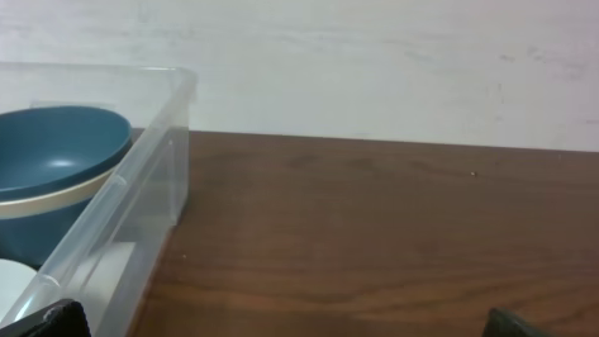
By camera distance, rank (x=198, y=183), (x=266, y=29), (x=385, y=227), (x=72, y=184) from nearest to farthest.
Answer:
(x=72, y=184) < (x=385, y=227) < (x=198, y=183) < (x=266, y=29)

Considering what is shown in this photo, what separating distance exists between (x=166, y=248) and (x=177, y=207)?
5.2 centimetres

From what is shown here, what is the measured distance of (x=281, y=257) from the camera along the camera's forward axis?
373 mm

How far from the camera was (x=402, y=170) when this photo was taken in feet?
1.785

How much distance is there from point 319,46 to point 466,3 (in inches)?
7.59

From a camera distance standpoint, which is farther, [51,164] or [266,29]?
[266,29]

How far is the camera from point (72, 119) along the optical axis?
38.8 centimetres

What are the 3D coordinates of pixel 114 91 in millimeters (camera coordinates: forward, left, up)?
(413, 189, 78)

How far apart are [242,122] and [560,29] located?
0.444m

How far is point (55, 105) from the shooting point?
41.6cm

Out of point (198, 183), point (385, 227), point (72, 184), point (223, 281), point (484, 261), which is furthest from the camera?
point (198, 183)

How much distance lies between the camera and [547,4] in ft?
1.780

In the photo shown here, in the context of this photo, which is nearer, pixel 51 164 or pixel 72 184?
pixel 72 184

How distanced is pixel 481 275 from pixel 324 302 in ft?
0.485

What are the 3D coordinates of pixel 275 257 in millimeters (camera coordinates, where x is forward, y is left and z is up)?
(373, 22, -82)

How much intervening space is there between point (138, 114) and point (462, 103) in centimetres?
44.0

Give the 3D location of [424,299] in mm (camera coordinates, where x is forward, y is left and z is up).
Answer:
(338, -103, -108)

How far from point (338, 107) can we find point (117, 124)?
0.328 m

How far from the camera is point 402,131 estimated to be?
24.58 inches

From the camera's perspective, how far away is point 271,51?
571 millimetres

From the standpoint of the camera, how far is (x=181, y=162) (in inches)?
15.97

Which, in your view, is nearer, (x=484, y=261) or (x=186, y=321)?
(x=186, y=321)

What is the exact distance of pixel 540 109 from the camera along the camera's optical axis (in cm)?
60.5
